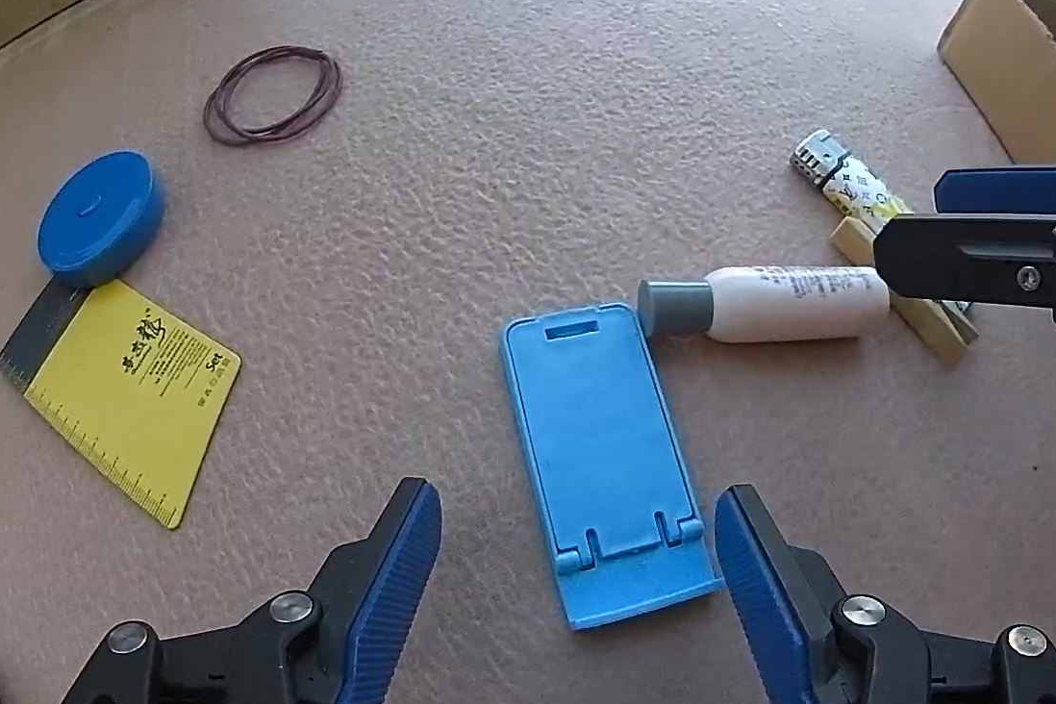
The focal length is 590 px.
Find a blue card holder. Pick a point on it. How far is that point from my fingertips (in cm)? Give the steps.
Where the fingertips would meet: at (577, 489), depth: about 13.1 cm
Blue card holder: at (599, 440), depth: about 13.8 cm
Ahead = object depth - fingertip depth = 13.8 - 13.1 = 0.7 cm
Right of the fingertips: about 0.5 cm
Down from the fingertips: about -1.0 cm
Distance = sqrt(ahead^2 + right^2 + down^2) = sqrt(0.7^2 + 0.5^2 + (-1.0)^2) = 1.3 cm
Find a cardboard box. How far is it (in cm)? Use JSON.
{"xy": [1026, 54], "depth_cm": 19.6}
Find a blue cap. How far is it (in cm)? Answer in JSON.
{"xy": [102, 218], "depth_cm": 13.9}
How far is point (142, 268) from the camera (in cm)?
14.8
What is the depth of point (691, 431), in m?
0.148
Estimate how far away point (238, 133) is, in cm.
17.2
